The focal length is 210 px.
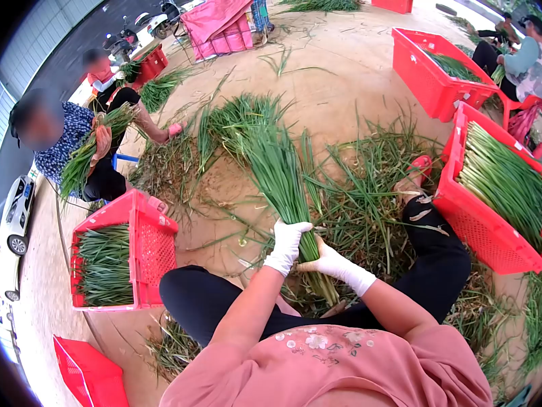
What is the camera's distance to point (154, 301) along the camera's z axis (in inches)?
21.56

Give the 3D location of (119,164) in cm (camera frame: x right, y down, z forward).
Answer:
(-123.2, -30.8, 133.3)

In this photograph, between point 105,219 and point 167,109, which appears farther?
point 167,109

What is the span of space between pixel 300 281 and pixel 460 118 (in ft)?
2.610

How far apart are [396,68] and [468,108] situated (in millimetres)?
677

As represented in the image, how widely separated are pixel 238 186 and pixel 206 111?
0.625 metres

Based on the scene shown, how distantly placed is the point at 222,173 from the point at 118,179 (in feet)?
1.613

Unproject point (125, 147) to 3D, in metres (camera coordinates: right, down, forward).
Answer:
(-1.142, -0.427, 1.288)

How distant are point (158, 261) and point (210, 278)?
37.9cm

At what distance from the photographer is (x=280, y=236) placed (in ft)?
1.500

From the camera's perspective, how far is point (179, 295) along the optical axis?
43.4 centimetres

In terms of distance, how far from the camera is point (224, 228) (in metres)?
0.828

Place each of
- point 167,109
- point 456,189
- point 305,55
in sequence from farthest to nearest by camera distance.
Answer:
1. point 167,109
2. point 305,55
3. point 456,189

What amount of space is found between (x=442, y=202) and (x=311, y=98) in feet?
2.709

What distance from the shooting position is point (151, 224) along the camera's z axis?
733mm

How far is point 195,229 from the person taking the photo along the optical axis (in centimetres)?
87.1

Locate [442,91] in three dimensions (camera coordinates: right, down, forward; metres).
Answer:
(0.750, -0.504, 0.585)

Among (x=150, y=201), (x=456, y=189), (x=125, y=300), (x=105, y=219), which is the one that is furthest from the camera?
(x=150, y=201)

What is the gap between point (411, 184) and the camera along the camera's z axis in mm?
609

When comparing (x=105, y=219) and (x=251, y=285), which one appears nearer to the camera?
(x=251, y=285)

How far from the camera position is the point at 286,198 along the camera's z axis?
487 millimetres

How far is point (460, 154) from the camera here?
0.397 meters
